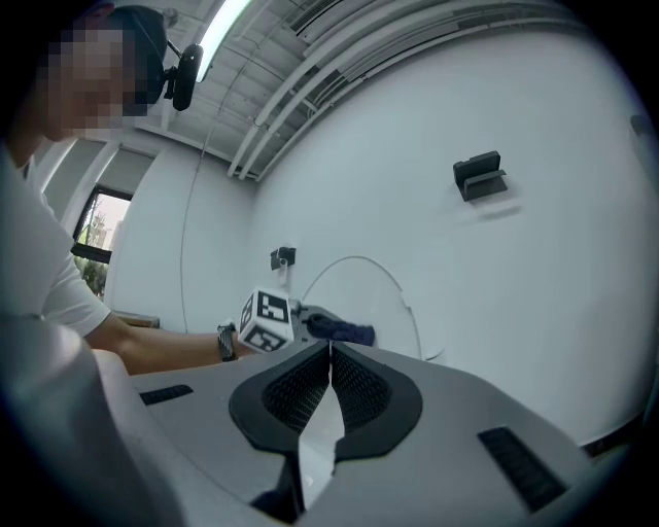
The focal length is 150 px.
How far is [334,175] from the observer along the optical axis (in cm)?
91.5

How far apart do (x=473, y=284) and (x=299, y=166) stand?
60.89 inches

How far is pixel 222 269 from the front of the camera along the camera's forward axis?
157.5cm

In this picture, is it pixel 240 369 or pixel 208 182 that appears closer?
pixel 240 369

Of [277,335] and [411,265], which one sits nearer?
[277,335]

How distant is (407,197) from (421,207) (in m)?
0.082

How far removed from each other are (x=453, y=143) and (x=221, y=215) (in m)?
2.253

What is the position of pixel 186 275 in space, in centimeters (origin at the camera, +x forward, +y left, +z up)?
(128.2, 151.2, -8.1)

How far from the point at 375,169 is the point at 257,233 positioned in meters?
1.389

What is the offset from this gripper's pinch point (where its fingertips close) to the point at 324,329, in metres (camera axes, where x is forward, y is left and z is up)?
(0.161, 0.005, -0.059)

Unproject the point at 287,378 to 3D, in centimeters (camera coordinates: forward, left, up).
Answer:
(6.3, 2.1, -5.3)

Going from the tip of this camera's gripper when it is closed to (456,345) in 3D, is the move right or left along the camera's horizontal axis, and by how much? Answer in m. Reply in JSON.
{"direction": "right", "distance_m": 0.387}

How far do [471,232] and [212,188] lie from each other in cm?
251.2

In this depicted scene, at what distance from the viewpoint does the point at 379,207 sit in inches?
25.58

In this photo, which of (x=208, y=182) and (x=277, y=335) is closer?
(x=277, y=335)

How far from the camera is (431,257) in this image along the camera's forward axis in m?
0.473

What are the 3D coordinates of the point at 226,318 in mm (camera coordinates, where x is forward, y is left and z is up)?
(1478, 1160, -562)

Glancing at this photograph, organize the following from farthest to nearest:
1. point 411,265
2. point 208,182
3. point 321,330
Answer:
point 208,182, point 411,265, point 321,330

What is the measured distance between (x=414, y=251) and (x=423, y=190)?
9.93 inches

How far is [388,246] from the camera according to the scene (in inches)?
23.28

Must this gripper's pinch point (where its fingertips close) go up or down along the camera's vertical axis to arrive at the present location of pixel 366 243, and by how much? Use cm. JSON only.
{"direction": "up", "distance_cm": 15.9}

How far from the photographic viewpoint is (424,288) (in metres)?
0.473

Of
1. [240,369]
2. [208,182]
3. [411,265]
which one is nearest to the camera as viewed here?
[240,369]

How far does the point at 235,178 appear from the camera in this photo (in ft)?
6.139

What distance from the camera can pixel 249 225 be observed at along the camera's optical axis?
1899 millimetres

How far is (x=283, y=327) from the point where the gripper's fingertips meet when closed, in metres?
0.125

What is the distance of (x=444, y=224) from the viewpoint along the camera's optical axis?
0.457 m
